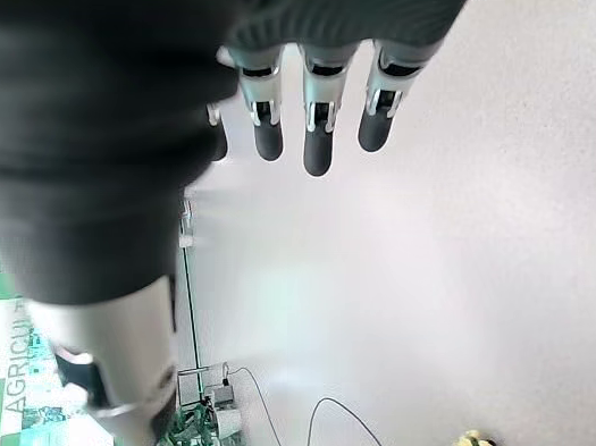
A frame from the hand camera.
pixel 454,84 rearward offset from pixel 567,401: 7.0 inches
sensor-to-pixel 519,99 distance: 27.6 inches
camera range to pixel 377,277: 43.1 inches
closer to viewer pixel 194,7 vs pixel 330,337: Pixel 194,7
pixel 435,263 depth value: 35.2 inches
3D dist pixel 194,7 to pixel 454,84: 34.8 inches
